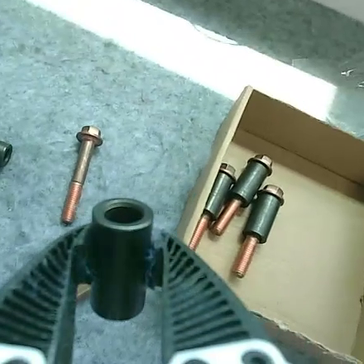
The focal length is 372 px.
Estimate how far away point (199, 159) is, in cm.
30.8
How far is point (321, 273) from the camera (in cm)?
28.3
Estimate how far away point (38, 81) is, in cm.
31.4
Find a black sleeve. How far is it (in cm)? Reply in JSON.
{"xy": [123, 277], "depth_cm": 11.2}
